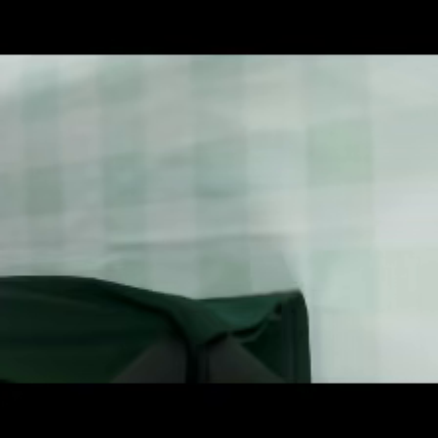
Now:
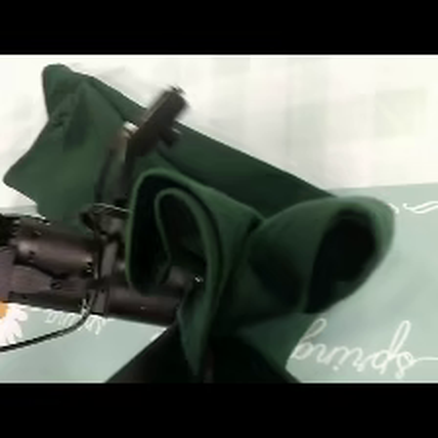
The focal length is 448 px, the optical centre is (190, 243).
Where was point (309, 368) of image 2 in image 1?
out of view
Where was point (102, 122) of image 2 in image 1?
out of view
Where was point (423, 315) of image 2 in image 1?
out of view
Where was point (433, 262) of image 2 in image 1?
out of view
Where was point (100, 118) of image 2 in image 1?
out of view
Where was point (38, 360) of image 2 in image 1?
out of view
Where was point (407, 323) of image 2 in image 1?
out of view
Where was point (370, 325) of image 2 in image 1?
out of view
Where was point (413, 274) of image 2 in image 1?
out of view
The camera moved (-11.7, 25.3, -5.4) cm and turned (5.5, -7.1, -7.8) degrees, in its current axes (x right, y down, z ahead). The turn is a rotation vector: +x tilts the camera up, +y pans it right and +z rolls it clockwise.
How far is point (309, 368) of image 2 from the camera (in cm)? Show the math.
Same point in image 1: out of view, so can't triangulate
Depth by eye ~ 38.7 cm
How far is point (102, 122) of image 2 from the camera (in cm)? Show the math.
Same point in image 1: out of view, so can't triangulate
Depth by eye ~ 46.9 cm
